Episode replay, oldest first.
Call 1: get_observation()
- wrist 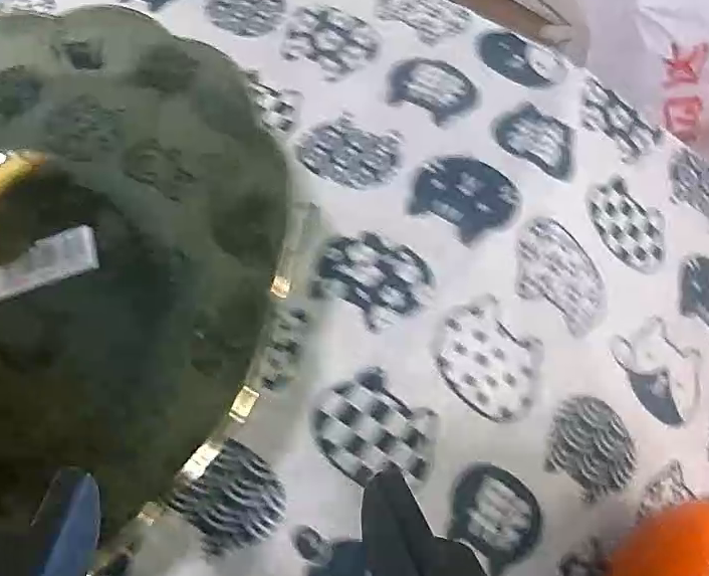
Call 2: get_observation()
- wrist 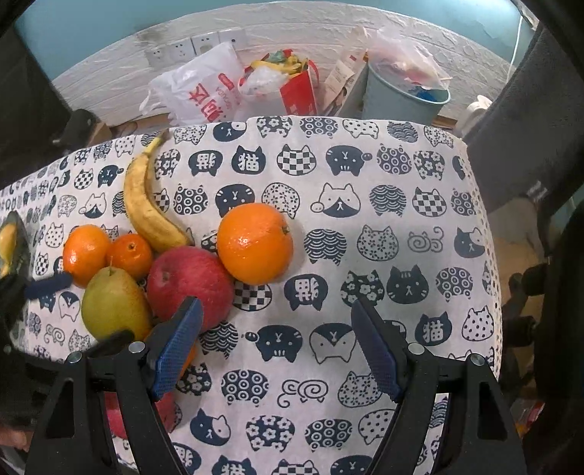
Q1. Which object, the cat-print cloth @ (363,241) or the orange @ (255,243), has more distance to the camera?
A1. the cat-print cloth

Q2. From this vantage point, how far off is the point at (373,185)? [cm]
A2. 22.9 centimeters

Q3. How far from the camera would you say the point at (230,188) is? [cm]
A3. 23.2 centimeters

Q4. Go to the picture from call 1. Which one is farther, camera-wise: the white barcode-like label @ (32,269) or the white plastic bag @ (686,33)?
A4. the white plastic bag

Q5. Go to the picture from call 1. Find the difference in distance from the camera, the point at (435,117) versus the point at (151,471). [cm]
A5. 6.4 centimeters

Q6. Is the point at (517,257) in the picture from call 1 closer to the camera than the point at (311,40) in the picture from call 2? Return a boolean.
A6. true

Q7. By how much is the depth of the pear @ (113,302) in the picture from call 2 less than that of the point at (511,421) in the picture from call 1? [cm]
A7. 6.8 centimeters

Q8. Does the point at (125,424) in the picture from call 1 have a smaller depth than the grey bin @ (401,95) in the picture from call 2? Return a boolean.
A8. true

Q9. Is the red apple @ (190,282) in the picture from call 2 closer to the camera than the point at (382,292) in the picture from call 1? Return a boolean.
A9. true

